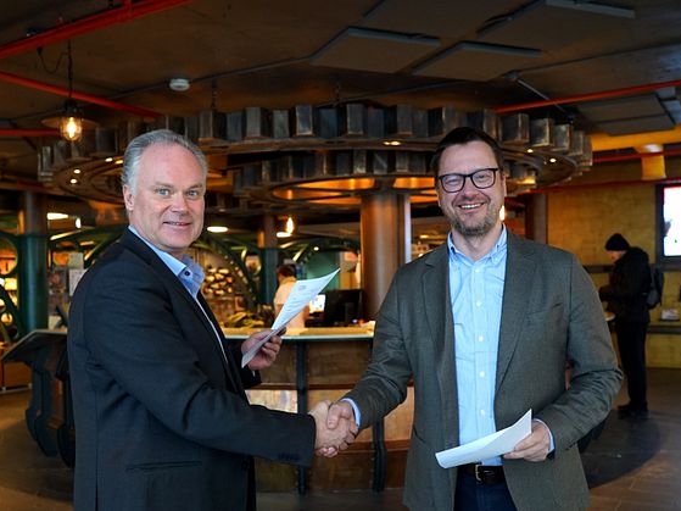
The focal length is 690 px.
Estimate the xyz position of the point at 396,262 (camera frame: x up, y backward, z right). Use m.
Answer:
(-0.09, -8.22, 0.66)

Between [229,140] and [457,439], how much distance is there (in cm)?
386

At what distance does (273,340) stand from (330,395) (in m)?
3.17

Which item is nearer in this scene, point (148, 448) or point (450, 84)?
point (148, 448)

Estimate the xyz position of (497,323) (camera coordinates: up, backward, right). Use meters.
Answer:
(-0.20, -2.10, 0.47)

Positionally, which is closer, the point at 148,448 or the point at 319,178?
the point at 148,448

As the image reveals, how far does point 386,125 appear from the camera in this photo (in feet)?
18.1

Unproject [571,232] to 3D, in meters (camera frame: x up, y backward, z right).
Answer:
(0.40, -12.22, 4.02)

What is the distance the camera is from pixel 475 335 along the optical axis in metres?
2.10

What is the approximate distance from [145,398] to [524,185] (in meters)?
6.82

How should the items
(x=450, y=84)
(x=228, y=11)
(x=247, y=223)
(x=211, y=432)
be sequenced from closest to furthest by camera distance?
(x=211, y=432) < (x=228, y=11) < (x=450, y=84) < (x=247, y=223)

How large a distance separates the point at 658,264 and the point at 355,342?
796 centimetres

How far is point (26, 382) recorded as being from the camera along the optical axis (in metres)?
10.8

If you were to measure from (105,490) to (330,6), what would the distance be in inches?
141

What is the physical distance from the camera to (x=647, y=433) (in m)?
7.05

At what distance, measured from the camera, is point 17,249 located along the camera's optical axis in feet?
36.6

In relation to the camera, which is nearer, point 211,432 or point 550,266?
point 211,432

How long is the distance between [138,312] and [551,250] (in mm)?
1248

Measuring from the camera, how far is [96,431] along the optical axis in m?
1.70

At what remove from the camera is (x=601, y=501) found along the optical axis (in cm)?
495

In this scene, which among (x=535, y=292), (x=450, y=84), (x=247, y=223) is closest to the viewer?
(x=535, y=292)

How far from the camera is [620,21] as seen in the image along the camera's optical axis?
4.55 metres

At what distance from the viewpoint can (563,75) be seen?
20.1 feet
